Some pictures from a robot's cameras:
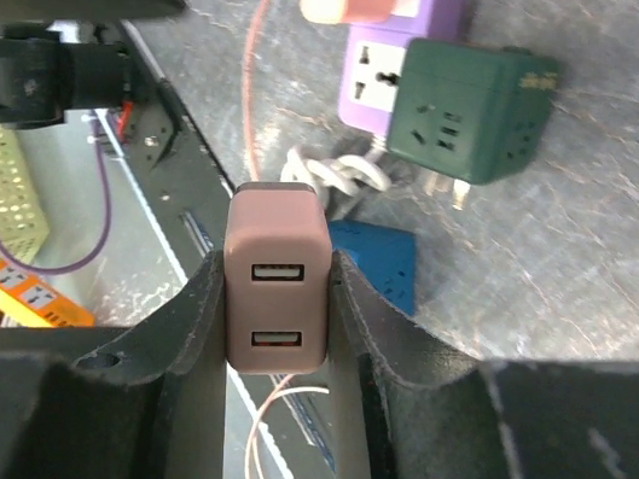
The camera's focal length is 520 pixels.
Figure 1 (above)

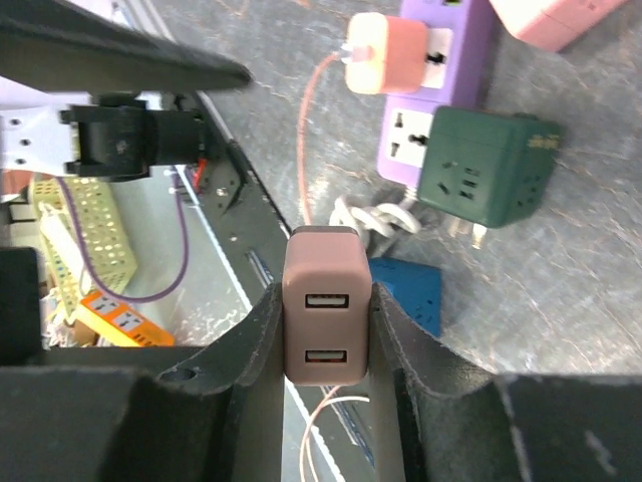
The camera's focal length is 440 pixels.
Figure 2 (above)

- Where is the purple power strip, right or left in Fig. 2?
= right
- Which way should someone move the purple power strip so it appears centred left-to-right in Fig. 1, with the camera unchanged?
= left
